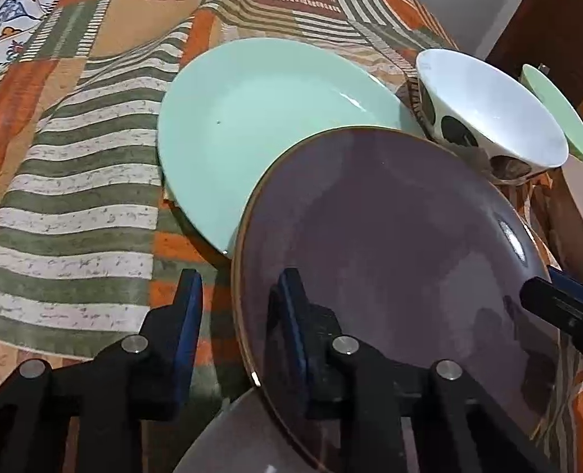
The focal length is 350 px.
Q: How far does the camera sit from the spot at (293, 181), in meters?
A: 0.149 m.
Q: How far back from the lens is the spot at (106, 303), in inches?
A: 5.2 in.
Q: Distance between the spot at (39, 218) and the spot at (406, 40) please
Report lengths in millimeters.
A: 425 mm.
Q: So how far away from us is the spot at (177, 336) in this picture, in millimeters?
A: 83 mm.
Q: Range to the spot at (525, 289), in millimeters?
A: 161 mm.
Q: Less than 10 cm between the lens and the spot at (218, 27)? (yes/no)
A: No.
